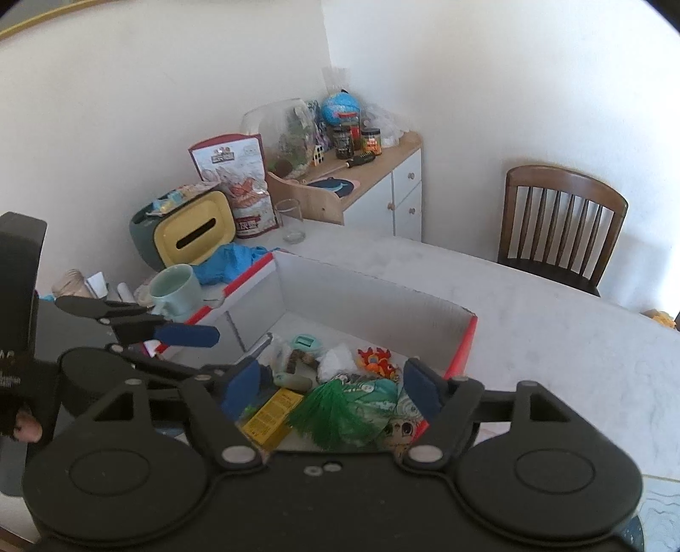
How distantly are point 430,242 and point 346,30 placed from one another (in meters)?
0.954

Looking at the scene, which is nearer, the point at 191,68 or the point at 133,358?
the point at 133,358

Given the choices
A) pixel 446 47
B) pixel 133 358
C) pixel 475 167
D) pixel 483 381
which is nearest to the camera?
pixel 133 358

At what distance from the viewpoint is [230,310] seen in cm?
39.1

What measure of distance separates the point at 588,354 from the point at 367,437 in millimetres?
345

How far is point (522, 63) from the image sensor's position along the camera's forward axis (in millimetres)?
676

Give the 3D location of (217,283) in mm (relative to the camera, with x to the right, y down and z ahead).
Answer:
(-222, -12, 575)

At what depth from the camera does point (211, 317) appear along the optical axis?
0.366 meters

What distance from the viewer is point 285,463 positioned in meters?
0.055

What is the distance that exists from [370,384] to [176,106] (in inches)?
29.27

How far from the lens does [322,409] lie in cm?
27.3

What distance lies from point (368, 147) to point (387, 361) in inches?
30.65

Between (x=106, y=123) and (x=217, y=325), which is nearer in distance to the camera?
(x=217, y=325)

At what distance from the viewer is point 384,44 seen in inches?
34.22

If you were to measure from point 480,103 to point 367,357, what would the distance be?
964 mm

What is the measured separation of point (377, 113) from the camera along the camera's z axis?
1.014 meters

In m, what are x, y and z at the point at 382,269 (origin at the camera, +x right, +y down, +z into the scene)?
(0.084, -0.037, 0.546)

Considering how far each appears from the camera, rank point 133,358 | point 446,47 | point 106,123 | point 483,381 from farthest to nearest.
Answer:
point 446,47 > point 106,123 > point 483,381 > point 133,358

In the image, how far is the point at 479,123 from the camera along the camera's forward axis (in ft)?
2.953

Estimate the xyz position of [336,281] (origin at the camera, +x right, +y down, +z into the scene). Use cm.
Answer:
(0.3, -1.1, 39.4)

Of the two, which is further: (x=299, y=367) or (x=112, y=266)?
(x=112, y=266)

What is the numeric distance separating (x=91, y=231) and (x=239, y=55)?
2.022 feet

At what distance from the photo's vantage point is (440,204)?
1.183 meters
